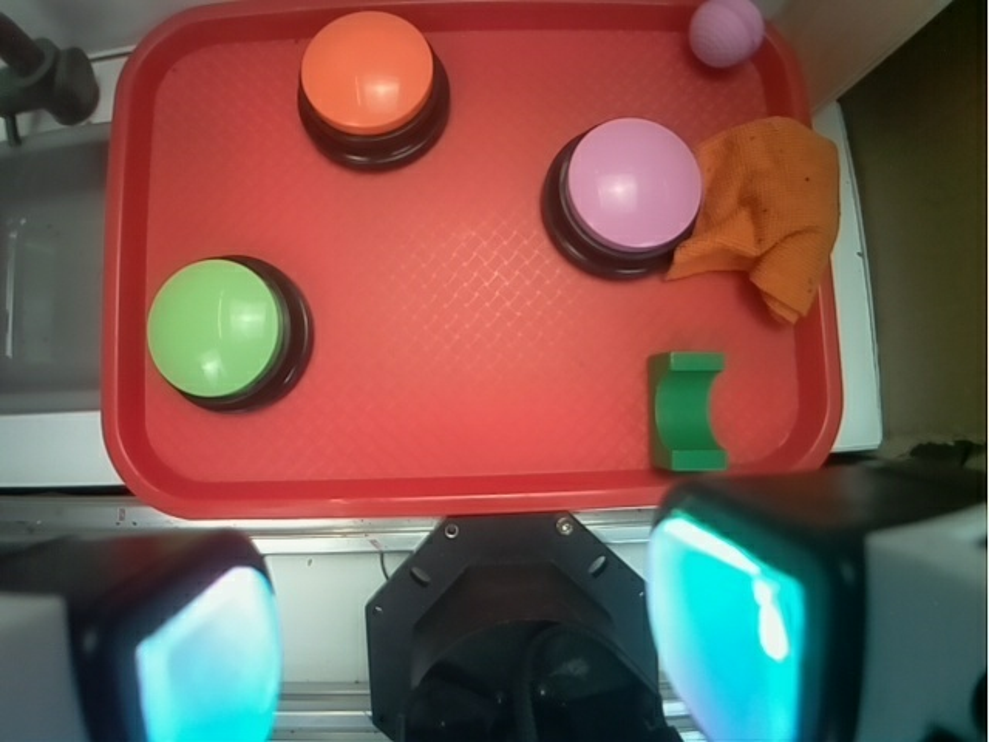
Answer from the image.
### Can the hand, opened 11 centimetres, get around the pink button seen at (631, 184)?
Yes

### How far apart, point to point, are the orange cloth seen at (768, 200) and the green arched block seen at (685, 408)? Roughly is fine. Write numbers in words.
Twelve centimetres

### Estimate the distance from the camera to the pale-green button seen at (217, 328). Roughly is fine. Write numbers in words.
Twenty-five centimetres

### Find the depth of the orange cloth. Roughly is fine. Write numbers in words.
Twenty-five centimetres

